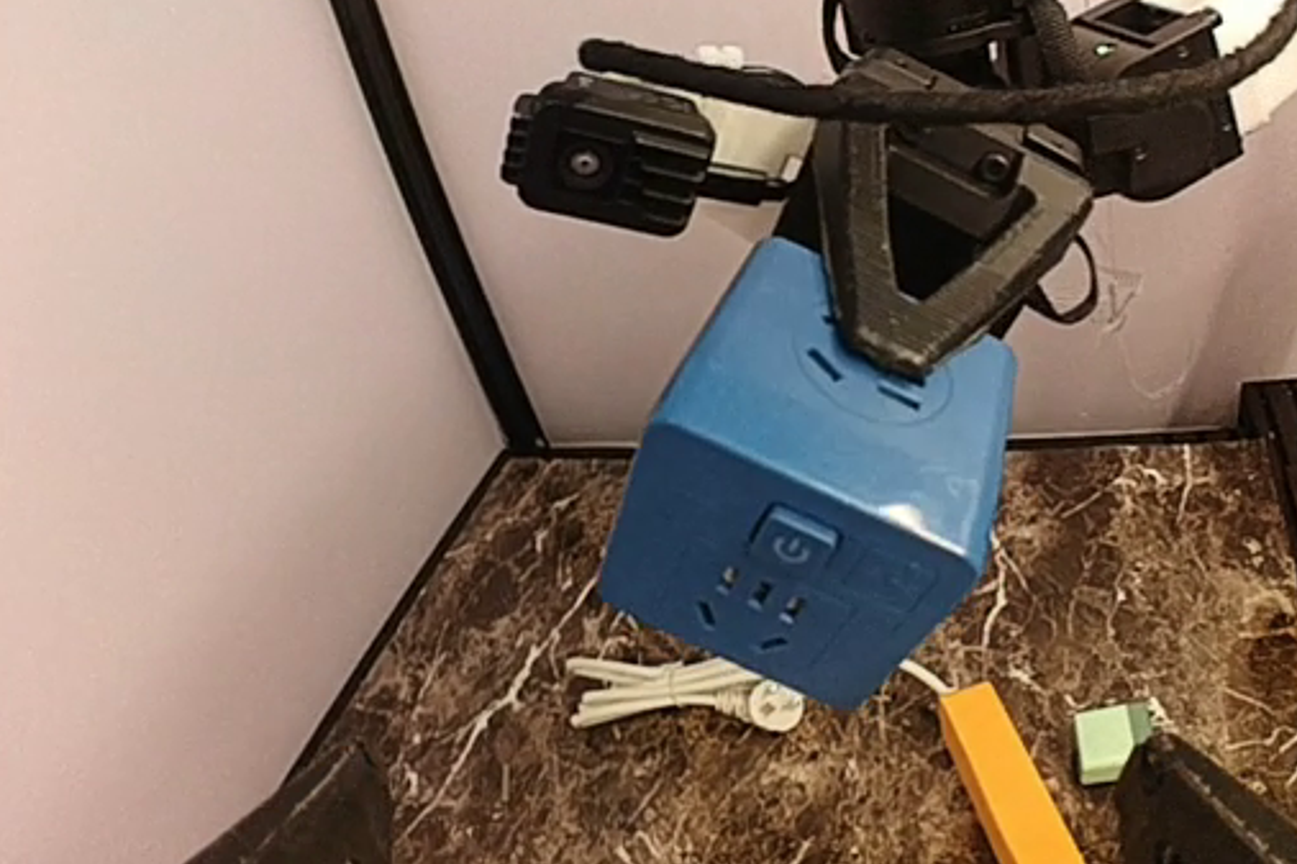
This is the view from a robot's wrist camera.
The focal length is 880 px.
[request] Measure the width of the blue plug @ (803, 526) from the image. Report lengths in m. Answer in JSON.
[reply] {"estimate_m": 0.057}
